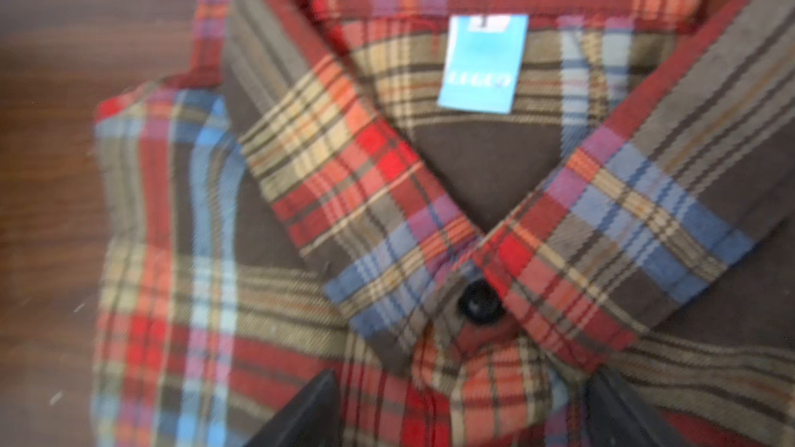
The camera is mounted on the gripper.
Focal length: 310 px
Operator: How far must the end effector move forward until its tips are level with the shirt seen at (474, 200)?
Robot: 0.025 meters
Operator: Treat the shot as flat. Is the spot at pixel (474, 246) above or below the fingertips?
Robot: Above
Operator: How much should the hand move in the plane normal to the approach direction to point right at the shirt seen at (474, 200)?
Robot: Right by 0.010 meters, up by 0.046 meters
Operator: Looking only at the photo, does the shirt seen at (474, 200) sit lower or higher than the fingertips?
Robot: Higher
